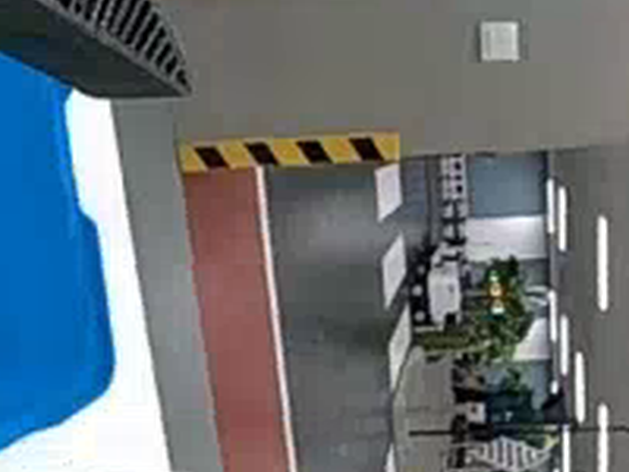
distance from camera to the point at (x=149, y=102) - 242 centimeters.
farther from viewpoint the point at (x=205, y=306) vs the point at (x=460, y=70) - The point at (x=205, y=306).
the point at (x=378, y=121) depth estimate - 240 centimeters.
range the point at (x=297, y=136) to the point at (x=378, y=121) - 30 centimeters.
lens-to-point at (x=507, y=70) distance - 227 centimeters.
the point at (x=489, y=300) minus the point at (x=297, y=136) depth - 770 centimeters.
